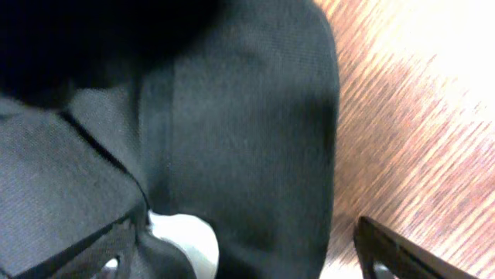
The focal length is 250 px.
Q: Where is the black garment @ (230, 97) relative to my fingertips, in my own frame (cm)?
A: Shift 0.6 centimeters left, 4.4 centimeters up and 2.4 centimeters forward.
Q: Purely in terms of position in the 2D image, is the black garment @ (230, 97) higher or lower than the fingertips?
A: In the 2D image, the black garment @ (230, 97) appears higher than the fingertips.
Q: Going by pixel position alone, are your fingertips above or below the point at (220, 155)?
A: The fingertips appear below the point at (220, 155) in the camera image.
